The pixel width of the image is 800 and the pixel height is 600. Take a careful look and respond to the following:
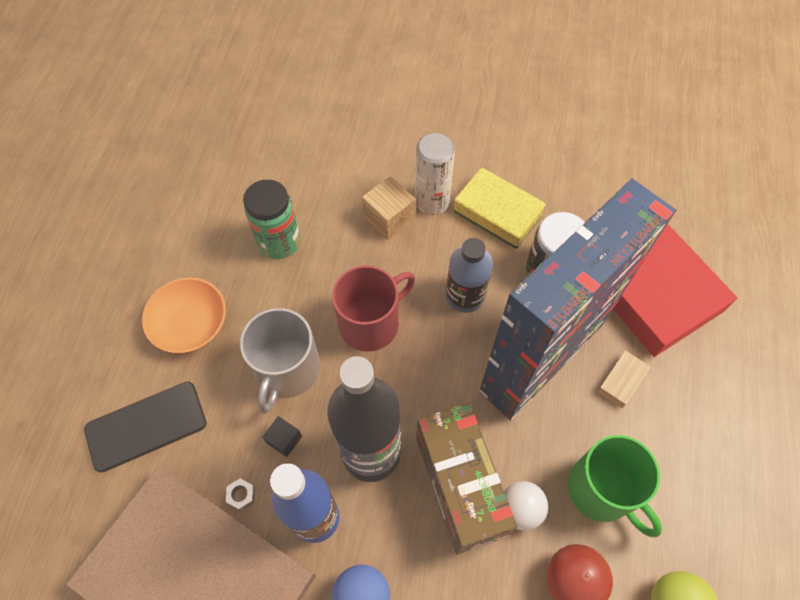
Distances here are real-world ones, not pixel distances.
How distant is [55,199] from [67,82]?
0.242 m

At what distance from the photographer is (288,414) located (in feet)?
2.957

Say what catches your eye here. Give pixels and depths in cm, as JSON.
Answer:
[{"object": "jar", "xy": [272, 219], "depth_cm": 91.0}, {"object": "box", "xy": [672, 295], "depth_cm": 92.5}]

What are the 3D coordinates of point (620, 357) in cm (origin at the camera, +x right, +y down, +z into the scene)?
(30.0, 7.8, 92.6)

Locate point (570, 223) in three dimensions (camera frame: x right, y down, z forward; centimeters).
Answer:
(22.9, -10.3, 91.3)

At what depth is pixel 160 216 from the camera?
104.0 centimetres

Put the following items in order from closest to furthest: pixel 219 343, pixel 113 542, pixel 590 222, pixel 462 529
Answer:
pixel 590 222, pixel 462 529, pixel 113 542, pixel 219 343

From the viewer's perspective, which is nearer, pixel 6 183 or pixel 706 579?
pixel 706 579

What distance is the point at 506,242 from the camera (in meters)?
1.012

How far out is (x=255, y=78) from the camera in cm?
116.2

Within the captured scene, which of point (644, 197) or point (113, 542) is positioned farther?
point (113, 542)

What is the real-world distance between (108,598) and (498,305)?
0.610 m

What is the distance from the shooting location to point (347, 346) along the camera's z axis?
943 mm

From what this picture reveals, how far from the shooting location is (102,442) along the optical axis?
2.880ft

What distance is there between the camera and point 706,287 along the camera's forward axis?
0.930 meters

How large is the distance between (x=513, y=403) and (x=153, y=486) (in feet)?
1.484

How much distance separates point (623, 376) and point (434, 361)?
0.825ft

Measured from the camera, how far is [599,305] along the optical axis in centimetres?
75.4
